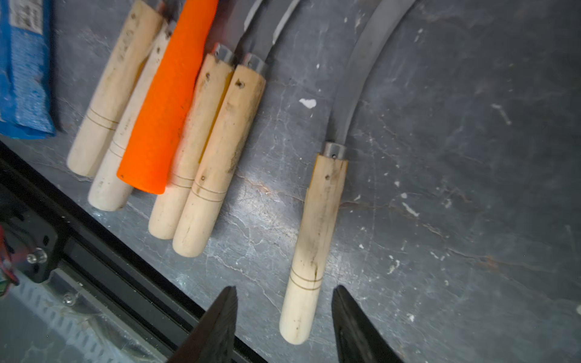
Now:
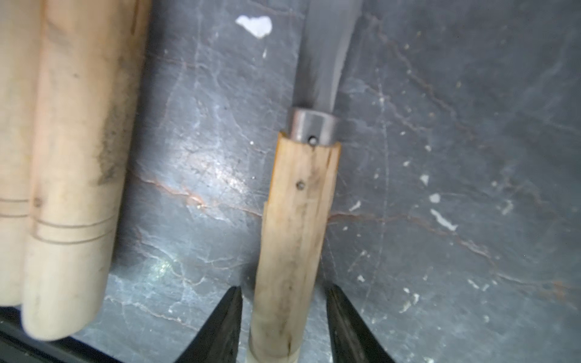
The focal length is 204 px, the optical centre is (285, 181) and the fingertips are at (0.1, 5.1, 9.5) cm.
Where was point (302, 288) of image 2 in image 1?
[325, 236]
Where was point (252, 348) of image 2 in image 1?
[293, 276]
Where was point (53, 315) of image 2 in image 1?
[192, 240]
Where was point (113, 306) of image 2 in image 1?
[201, 257]
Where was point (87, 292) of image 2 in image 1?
[207, 232]
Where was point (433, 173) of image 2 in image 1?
[401, 180]
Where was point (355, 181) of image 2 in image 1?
[357, 183]
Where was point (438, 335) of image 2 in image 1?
[415, 294]
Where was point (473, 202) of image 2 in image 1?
[427, 199]
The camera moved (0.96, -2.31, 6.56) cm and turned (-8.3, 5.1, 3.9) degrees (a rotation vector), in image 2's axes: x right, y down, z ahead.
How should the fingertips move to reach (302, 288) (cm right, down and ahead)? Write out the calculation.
In image 1: (325, 236)
Lens distortion: small
Corrected for the turn = (325, 236) rotated by (8.3, -5.1, -3.9) degrees = (308, 203)
Shift in y = 203 - 288 = -85 px
Pixels from centre = 203 - 181 = 22 px
Depth = (focal length * move down - pixels from centre * move ahead) / shift = (204 * (-2.31) - 22 * 6.56) / (-85) = (-471.24 - 144.32) / (-85) = -615.56 / (-85) = 7.2 cm
Right of the camera: about 0.6 cm
Down from the camera: about 3.5 cm
Offset = (right, down, depth) - fingertips = (0.6, 3.5, 7.2) - (0.1, 5.1, 9.5) = (0.5, -1.6, -2.3) cm
Between the fingers? no
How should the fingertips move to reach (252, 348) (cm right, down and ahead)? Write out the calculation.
In image 1: (293, 276)
Lens distortion: small
Corrected for the turn = (293, 276) rotated by (8.3, -5.1, -3.9) degrees = (280, 242)
Shift in y = 242 - 348 = -106 px
Pixels from centre = 242 - 181 = 61 px
Depth = (focal length * move down - pixels from centre * move ahead) / shift = (204 * (-2.31) - 61 * 6.56) / (-106) = (-471.24 - 400.16) / (-106) = -871.4 / (-106) = 8.2 cm
Right of the camera: about -1.3 cm
Down from the camera: about 6.3 cm
Offset = (right, down, depth) - fingertips = (-1.3, 6.3, 8.2) - (0.1, 5.1, 9.5) = (-1.4, 1.2, -1.3) cm
Between the fingers? yes
